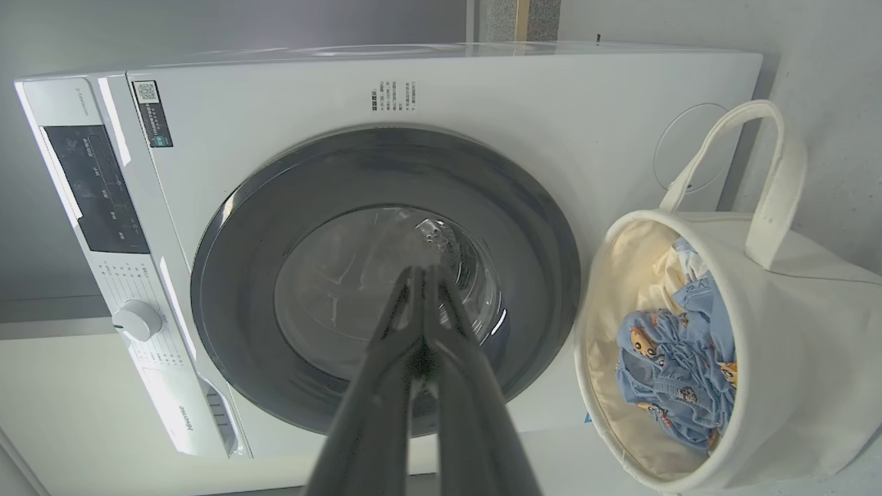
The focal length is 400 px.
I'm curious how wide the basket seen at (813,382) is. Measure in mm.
313 millimetres.
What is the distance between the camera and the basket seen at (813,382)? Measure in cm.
31.6 centimetres.
